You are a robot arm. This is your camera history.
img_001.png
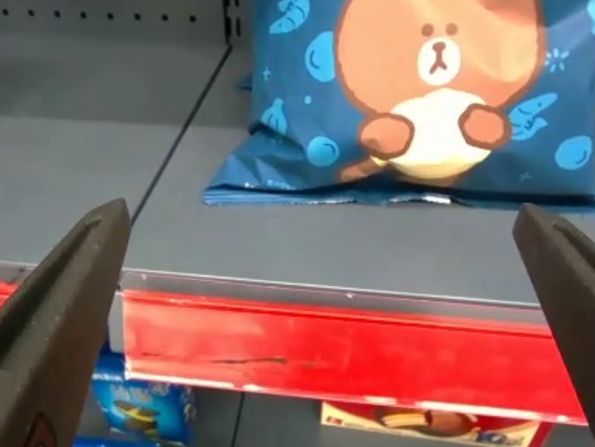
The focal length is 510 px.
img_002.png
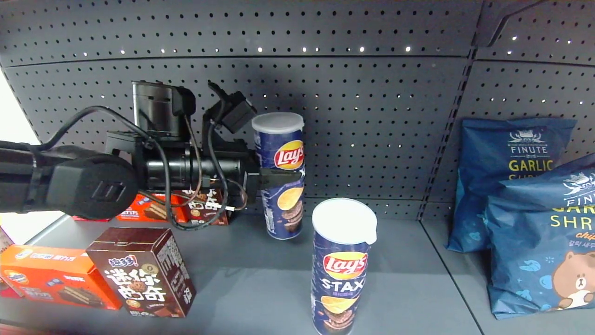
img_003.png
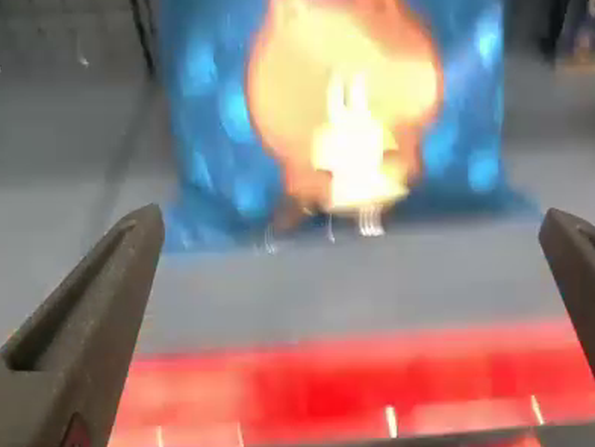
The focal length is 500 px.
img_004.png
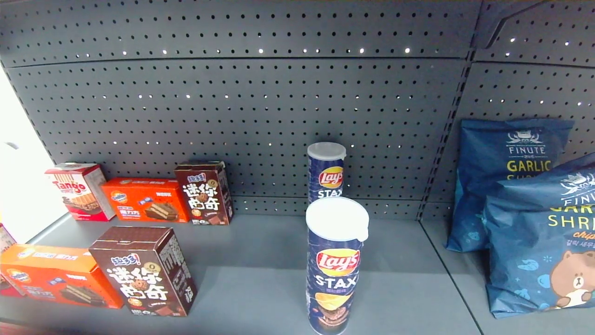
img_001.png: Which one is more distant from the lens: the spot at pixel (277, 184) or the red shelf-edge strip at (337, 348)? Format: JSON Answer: {"value": "spot at pixel (277, 184)"}
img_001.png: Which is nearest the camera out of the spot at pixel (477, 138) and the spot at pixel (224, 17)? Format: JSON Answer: {"value": "spot at pixel (477, 138)"}
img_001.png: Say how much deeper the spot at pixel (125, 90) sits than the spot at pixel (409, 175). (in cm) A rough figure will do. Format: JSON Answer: {"value_cm": 13}
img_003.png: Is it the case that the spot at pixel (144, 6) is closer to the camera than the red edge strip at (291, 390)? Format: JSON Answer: {"value": false}
